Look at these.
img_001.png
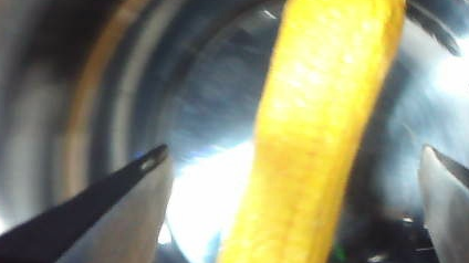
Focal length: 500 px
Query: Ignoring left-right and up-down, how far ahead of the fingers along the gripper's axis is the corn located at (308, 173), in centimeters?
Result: 1.1
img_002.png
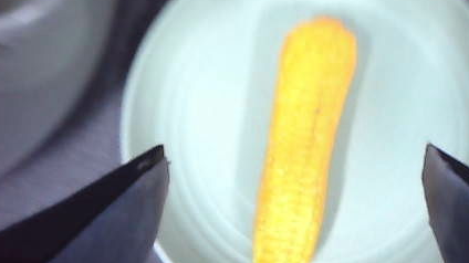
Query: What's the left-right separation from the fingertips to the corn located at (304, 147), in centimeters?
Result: 0.4 right
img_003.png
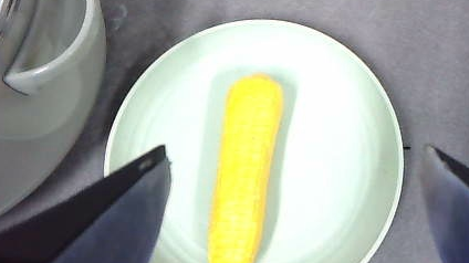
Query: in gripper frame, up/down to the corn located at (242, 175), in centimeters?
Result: 11.0 down
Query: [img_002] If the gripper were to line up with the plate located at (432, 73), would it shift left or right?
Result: right
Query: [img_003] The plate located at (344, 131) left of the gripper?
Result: no
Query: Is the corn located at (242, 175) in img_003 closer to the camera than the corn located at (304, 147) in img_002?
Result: no
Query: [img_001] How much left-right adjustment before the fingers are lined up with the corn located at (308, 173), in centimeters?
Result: 0.4 right
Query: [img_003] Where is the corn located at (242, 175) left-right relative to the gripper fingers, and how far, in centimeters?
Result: 3.4 left
